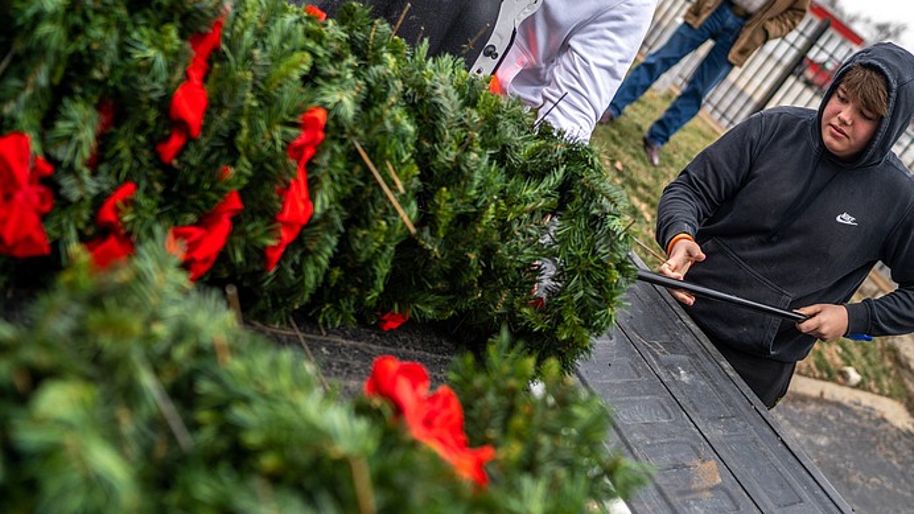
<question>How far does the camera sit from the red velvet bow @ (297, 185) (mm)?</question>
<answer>That's 1362 mm.</answer>
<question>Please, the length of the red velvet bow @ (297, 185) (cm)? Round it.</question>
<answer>Around 22 cm long.</answer>
